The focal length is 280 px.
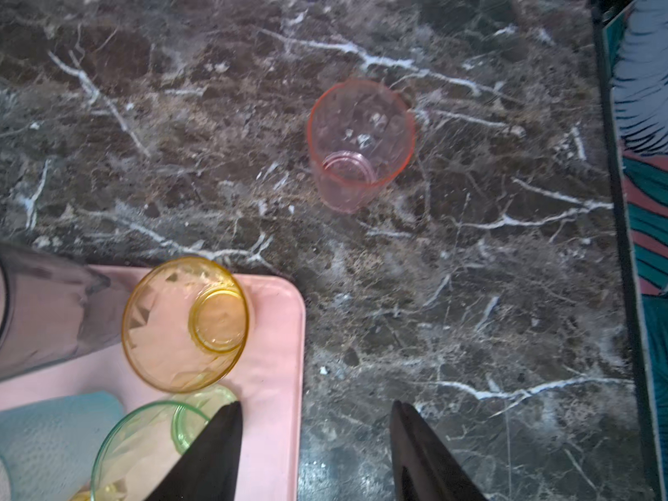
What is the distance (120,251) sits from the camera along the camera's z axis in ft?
0.89

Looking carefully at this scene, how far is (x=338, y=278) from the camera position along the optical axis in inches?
11.48

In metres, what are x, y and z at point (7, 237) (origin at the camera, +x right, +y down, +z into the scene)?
(-0.331, -0.013, 0.262)

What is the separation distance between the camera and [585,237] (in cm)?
33.0

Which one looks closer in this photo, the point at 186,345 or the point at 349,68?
the point at 186,345

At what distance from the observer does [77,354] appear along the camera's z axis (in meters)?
0.19

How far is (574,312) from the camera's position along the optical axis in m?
0.31

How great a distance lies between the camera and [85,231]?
0.27 metres

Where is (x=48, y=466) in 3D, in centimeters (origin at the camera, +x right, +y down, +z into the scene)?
(-17.3, 12.2, 15.4)

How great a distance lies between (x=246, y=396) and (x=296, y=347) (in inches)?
2.46

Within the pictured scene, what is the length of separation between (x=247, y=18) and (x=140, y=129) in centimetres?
17.7

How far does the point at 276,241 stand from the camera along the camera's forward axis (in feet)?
0.96

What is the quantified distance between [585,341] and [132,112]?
0.53m

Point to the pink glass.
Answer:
(360,143)

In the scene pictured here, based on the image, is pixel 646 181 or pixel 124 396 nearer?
pixel 124 396

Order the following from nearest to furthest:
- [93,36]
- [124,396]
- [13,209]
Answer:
[124,396] < [13,209] < [93,36]

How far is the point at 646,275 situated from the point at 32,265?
0.60m

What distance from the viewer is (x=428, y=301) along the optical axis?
0.30 metres
